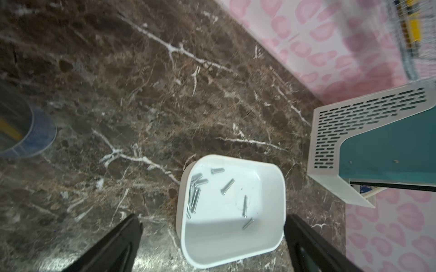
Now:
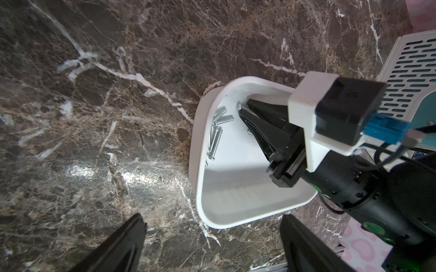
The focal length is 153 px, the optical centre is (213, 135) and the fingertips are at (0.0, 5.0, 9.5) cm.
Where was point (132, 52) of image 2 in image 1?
[142, 145]
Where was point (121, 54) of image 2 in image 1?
[135, 147]
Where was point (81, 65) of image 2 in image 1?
[112, 156]
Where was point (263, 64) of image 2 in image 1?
[223, 139]
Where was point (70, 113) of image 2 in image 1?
[101, 186]
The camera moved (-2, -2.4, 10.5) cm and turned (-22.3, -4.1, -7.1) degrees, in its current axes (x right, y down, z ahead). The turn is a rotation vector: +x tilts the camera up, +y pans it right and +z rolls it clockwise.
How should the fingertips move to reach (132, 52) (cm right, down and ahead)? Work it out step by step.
Match in image 1: (142, 145)
Lens distortion: small, but non-square pixels can throw off triangulation
Estimated depth ≈ 15.3 cm
Right of the camera ≈ -8.0 cm
Down from the camera ≈ -7.8 cm
From the fingertips = (right, down, depth) - fingertips = (-8.0, -7.8, 15.3) - (0.0, 5.0, 9.5) = (-8.0, -12.8, 5.8) cm
Between the fingers? no
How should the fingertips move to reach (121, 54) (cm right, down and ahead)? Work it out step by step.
Match in image 1: (135, 147)
Lens distortion: small
Corrected for the turn = (135, 147) rotated by (22.3, 4.1, 7.1) degrees = (147, 77)
Parallax in x = 147 - 121 = 26 px
Pixels from centre = 147 - 213 = -66 px
Depth = (focal length * move right - pixels from centre * move ahead) / parallax = (153 * (-2) - (-66) * 10.5) / 26 = (-306 - (-693)) / 26 = 387 / 26 = 14.9 cm
Right of the camera ≈ -8.9 cm
Down from the camera ≈ -7.5 cm
From the fingertips = (right, down, depth) - fingertips = (-8.9, -7.5, 14.9) - (0.0, 5.0, 9.5) = (-8.9, -12.5, 5.4) cm
Between the fingers? no
